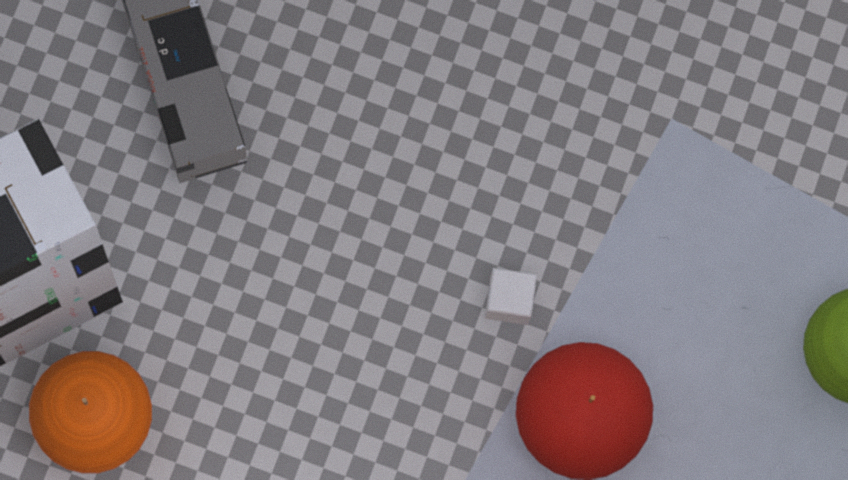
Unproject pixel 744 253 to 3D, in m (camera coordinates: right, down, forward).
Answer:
(0.187, 0.008, 1.528)

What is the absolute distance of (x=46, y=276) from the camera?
1358 millimetres

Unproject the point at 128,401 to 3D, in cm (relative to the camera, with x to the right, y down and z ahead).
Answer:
(-16.3, 8.9, 143.8)

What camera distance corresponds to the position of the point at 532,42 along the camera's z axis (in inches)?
61.11

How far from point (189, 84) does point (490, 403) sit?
0.252 m

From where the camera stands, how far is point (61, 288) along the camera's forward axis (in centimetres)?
139.9

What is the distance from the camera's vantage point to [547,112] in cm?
154.3

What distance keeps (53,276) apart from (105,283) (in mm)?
77

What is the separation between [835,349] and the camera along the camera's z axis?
4.792ft

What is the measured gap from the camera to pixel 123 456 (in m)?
1.446

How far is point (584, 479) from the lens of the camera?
146.3cm

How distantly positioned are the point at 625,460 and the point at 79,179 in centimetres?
35.7

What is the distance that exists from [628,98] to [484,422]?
21.3cm

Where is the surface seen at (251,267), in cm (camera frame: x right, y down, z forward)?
(-10.0, 1.6, 151.5)

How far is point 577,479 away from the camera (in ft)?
4.904

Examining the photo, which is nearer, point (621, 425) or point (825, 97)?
point (621, 425)

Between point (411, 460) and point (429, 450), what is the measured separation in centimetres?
1.2

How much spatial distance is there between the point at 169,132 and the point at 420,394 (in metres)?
0.208

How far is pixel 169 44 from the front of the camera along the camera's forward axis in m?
1.503
